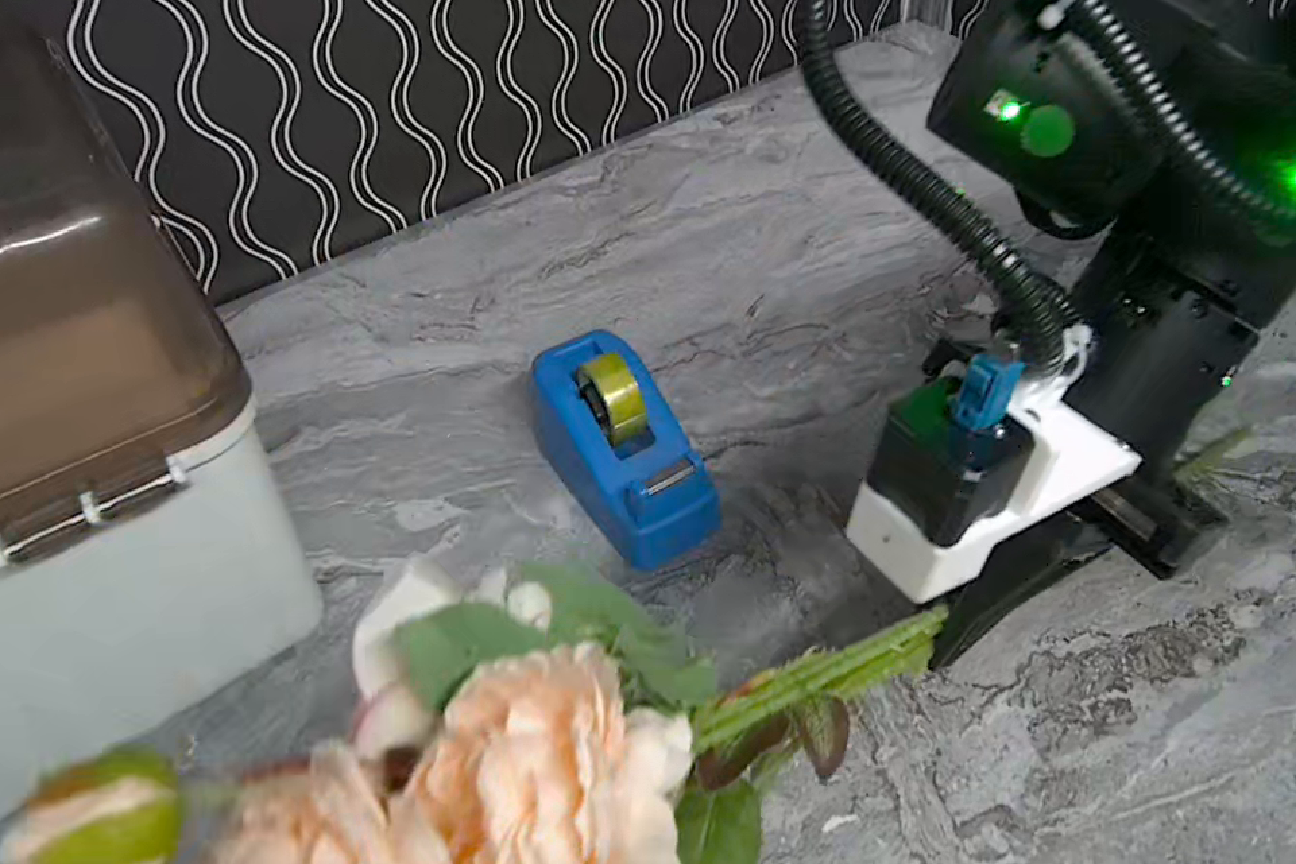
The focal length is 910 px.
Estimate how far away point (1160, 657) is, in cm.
40.1
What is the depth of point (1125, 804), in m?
0.357
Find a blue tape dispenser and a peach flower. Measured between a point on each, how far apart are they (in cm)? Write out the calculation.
Blue tape dispenser: at (621, 454), depth ≈ 43.1 cm
Peach flower: at (549, 781), depth ≈ 19.5 cm
Gap across the image ≈ 5.5 cm
Depth gap = 43.1 - 19.5 = 23.6 cm
Straight-line distance = √(gap across the image² + depth gap²) = √(5.5² + 23.6²) = 24.2 cm
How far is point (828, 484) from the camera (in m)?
0.462
